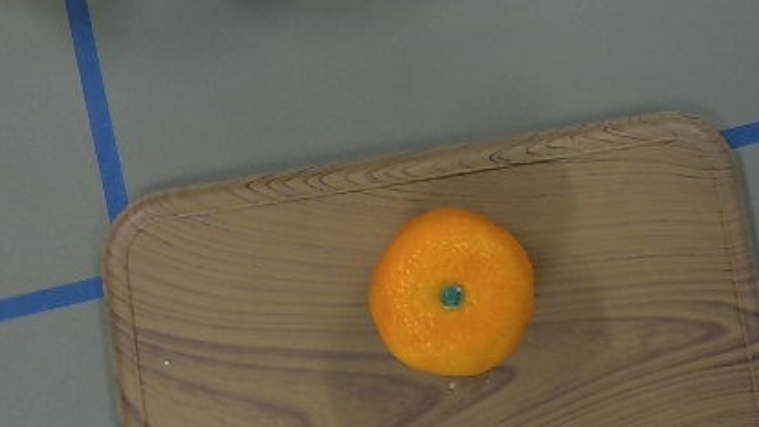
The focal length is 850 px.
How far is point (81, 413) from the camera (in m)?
0.390
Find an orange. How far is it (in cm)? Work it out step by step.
Location: (453, 275)
Edges: (415, 367), (489, 219)
Apparent span = √((489 - 415)² + (367 - 219)²) = 165 px
True span ≈ 6.7 cm
Depth = focal length × true span / apparent span = 850 × 6.7 / 165 = 34.5 cm
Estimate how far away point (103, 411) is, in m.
0.391
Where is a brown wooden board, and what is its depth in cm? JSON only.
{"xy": [627, 426], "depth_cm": 39.3}
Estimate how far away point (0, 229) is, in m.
0.397
